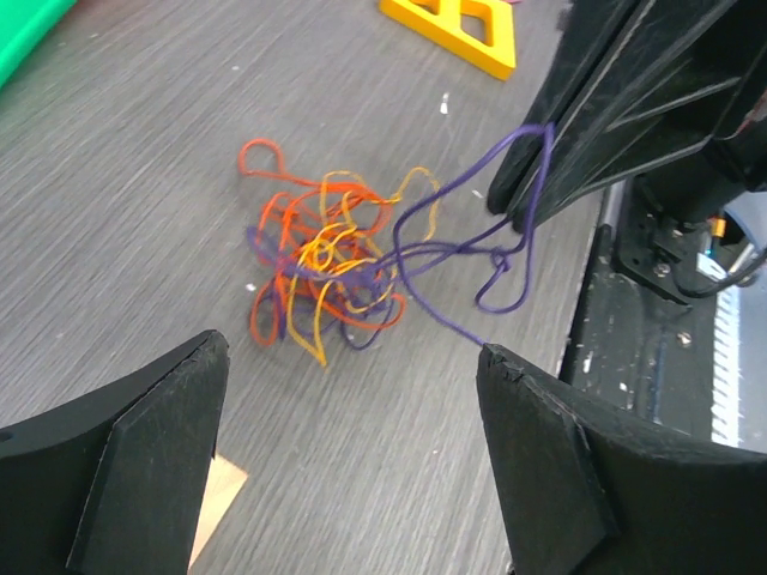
If the gripper travels 0.88 m the way it's pointing, do its fingertips pass the point level with the yellow triangle at <458, 42>? True or false?

True

Does the yellow triangle at <458, 42> lie to the left of the claw here? True or false?

False

